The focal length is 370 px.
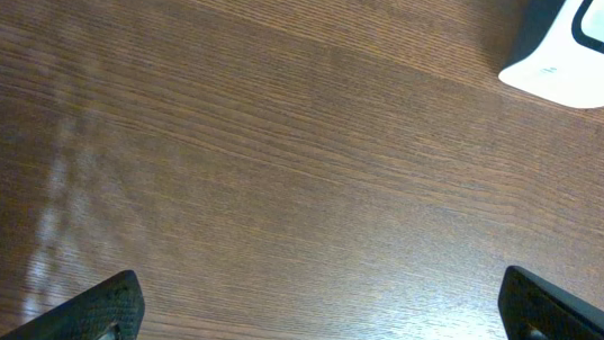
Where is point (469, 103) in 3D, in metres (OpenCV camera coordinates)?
(0.141, -0.056, 0.298)

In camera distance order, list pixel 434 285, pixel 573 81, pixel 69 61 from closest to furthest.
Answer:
pixel 573 81
pixel 69 61
pixel 434 285

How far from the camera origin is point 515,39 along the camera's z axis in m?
0.289

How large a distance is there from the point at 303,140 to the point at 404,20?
0.126m

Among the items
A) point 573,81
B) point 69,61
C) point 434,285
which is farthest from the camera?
point 434,285

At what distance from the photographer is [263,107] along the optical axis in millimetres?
291

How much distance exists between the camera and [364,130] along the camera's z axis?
0.973ft

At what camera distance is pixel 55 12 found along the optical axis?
27.6cm

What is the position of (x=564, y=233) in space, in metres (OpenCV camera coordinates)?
(0.237, 0.058, 0.316)

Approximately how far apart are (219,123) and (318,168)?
0.086 metres

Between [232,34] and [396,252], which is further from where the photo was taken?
[396,252]

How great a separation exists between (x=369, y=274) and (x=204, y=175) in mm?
161

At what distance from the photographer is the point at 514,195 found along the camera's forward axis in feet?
1.016

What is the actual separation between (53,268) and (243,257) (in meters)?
0.148

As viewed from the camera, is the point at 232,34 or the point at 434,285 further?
the point at 434,285

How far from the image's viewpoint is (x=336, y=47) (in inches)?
11.31

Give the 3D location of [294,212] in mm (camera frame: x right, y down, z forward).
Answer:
(-6, 34, 303)

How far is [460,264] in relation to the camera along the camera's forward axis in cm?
31.5

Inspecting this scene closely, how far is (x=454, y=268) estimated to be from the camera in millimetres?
315

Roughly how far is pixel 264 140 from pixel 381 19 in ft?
0.442

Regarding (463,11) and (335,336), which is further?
(335,336)

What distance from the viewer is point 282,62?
0.942 feet

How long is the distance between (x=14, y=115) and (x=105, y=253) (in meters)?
0.124
